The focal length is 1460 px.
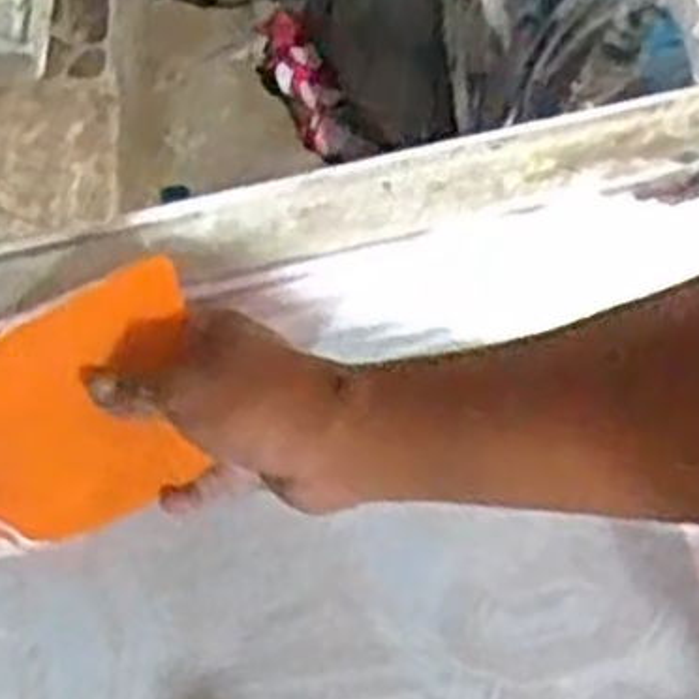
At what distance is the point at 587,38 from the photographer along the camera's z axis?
1217 millimetres

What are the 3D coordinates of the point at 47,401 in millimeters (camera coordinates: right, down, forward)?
(-126, 21, 611)

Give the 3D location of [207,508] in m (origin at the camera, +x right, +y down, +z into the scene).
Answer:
(-0.058, 0.063, 0.597)

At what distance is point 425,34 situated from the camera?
125.7 centimetres

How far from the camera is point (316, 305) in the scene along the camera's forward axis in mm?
656

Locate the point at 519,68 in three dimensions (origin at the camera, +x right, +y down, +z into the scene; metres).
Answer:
(0.143, -0.237, 1.223)

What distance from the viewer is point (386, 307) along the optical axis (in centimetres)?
66.0

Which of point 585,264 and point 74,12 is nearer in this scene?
point 585,264

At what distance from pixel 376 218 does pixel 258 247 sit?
0.179 feet

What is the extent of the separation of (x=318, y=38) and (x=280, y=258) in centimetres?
91.9

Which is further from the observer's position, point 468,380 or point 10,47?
point 10,47

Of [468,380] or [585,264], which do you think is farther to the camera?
[585,264]

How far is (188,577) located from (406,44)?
0.776 metres

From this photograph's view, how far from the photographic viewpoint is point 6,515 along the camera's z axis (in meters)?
0.607

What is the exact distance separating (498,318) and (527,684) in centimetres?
15.9

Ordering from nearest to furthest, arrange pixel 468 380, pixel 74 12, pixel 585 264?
1. pixel 468 380
2. pixel 585 264
3. pixel 74 12

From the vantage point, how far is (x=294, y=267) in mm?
654

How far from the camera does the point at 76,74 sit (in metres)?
1.382

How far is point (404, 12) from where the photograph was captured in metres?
1.311

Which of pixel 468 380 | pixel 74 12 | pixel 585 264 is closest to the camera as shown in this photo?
pixel 468 380

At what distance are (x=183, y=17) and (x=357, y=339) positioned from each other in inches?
37.35

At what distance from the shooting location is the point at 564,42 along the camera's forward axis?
1231 mm

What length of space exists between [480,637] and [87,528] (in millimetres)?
164
